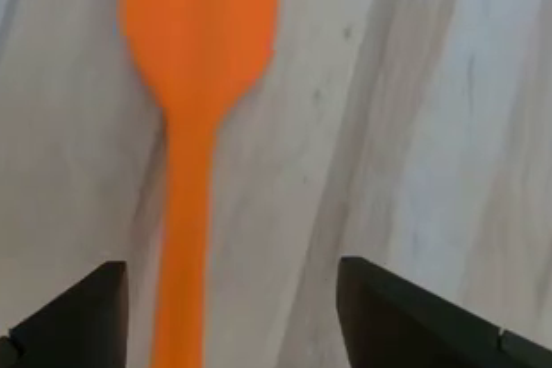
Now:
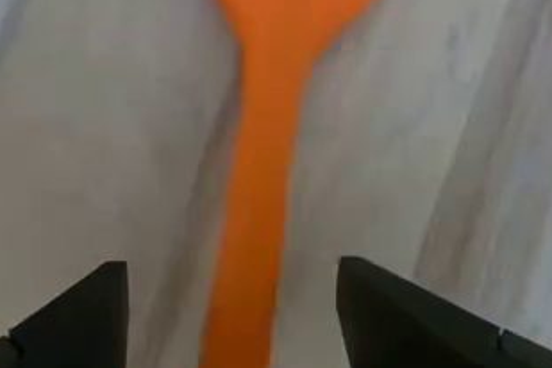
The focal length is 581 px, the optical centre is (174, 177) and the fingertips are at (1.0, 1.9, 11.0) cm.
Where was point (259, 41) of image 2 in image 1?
[179, 110]
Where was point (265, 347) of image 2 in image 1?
[198, 333]
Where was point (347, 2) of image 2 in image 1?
[242, 80]
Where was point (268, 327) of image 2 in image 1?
[200, 318]
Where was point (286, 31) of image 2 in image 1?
[197, 97]
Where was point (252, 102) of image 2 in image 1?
[177, 154]
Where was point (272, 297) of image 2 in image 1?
[201, 293]
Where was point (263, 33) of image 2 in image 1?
[181, 104]
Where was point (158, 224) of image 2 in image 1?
[106, 241]
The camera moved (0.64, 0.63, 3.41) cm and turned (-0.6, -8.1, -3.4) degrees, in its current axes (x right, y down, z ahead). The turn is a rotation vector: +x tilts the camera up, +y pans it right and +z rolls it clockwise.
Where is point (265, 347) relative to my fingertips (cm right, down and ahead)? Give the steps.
In image 1: (198, 333)
Lens distortion: small
Without the rotation = (198, 333) rotated by (0.6, 8.1, 3.4) degrees = (272, 332)
Shift in y = 332 - 347 = -15 px
Pixels from centre = 332 - 177 = 155 px
Depth = (focal length * move down - pixels from centre * move ahead) / shift = (581 * 0.63 - 155 * 3.41) / (-15) = (366.03 - 528.55) / (-15) = -162.52 / (-15) = 10.8 cm
Right of the camera = (x - centre x) * depth / focal length = (265 - 174) * 10.8 / 581 = 1.7 cm
Down from the camera = (y - centre y) * depth / focal length = (347 - 177) * 10.8 / 581 = 3.2 cm
From the fingertips = (right, down, depth) - fingertips = (1.7, 3.2, 10.8) - (1.0, 1.9, 11.0) = (0.7, 1.3, -0.2) cm
Is that point where the fingertips would close? maybe
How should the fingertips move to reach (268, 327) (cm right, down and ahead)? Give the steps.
In image 1: (200, 318)
Lens distortion: small
Without the rotation = (200, 318) rotated by (0.6, 8.1, 3.4) degrees = (275, 317)
Shift in y = 317 - 327 = -10 px
Pixels from centre = 317 - 177 = 140 px
Depth = (focal length * move down - pixels from centre * move ahead) / shift = (581 * 0.63 - 140 * 3.41) / (-10) = (366.03 - 477.4) / (-10) = -111.37 / (-10) = 11.1 cm
Right of the camera = (x - centre x) * depth / focal length = (268 - 174) * 11.1 / 581 = 1.8 cm
Down from the camera = (y - centre y) * depth / focal length = (327 - 177) * 11.1 / 581 = 2.9 cm
From the fingertips = (right, down, depth) - fingertips = (1.8, 2.9, 11.1) - (1.0, 1.9, 11.0) = (0.8, 1.0, 0.1) cm
Is that point where the fingertips would close? yes
